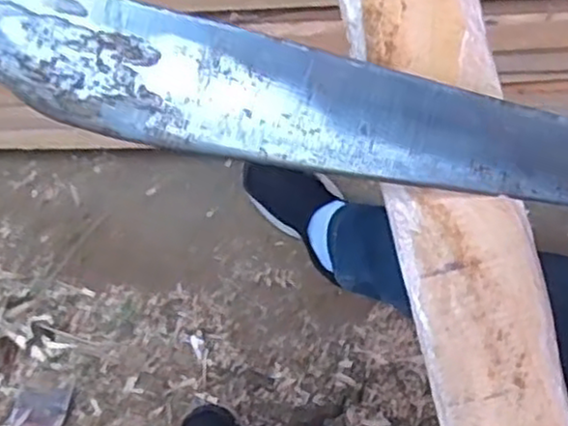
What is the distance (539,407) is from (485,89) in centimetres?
14.2

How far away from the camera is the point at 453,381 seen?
0.956 feet

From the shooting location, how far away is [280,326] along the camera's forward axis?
3.481 feet

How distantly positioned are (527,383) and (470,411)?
2.8 centimetres

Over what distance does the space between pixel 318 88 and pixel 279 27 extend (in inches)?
26.51

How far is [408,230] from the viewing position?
0.971ft

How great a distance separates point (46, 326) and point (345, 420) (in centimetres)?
47.4

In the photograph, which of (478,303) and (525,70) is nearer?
(478,303)

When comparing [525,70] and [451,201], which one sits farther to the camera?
[525,70]

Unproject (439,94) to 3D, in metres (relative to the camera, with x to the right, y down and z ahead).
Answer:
(0.062, -0.047, 0.272)

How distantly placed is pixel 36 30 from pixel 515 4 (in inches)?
26.04

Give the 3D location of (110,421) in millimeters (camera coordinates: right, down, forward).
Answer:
(-238, 303, 1069)

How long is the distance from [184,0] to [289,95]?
0.690 meters

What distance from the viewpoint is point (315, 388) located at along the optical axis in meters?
1.015

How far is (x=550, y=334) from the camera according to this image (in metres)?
0.286

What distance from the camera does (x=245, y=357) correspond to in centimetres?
106.5

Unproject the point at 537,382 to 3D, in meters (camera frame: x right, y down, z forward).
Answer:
(0.111, 0.074, 0.285)

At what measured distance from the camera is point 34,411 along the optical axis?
1.098m

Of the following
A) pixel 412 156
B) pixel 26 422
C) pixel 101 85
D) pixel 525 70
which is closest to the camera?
pixel 101 85

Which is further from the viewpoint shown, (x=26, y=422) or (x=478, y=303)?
(x=26, y=422)

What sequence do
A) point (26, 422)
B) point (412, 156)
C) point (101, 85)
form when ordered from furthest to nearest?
1. point (26, 422)
2. point (412, 156)
3. point (101, 85)

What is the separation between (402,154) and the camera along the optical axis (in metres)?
0.276

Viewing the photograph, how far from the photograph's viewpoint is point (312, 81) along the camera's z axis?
0.862 ft
